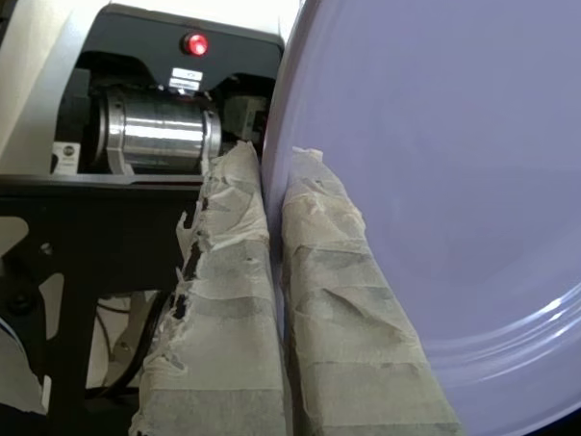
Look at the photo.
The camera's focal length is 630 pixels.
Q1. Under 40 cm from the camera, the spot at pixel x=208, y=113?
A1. No.

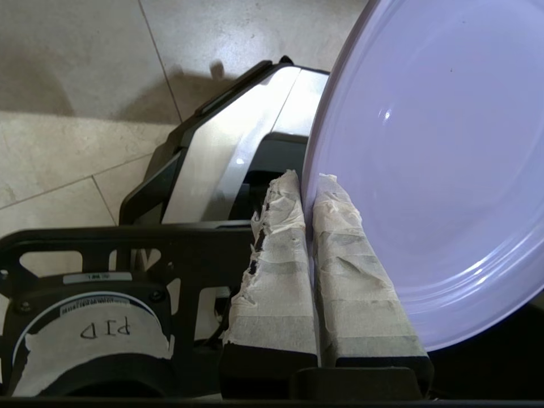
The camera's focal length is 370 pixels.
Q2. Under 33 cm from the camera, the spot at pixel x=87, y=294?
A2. Yes.

